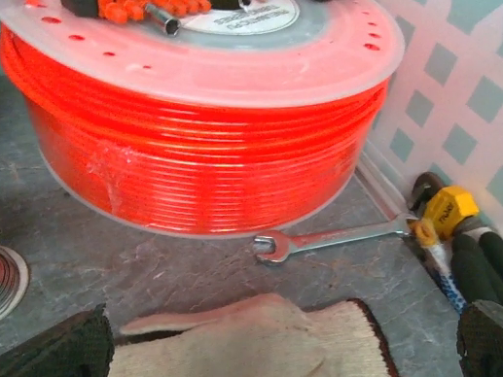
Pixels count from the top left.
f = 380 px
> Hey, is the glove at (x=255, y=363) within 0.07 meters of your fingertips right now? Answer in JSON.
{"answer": false}
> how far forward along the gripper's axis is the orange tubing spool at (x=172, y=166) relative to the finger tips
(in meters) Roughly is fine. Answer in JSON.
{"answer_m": 0.14}
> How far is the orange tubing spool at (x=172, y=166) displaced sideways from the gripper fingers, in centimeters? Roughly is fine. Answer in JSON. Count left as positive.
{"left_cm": 6}
